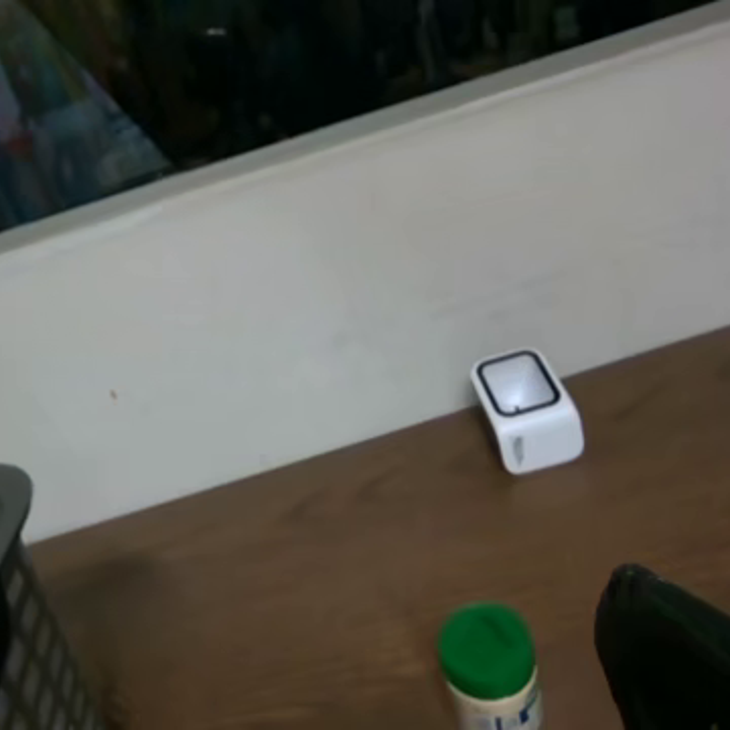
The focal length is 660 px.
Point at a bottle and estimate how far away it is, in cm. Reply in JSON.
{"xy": [483, 645], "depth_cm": 45.6}
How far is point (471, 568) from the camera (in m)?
0.622
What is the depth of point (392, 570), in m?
0.646
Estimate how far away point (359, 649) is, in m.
0.580
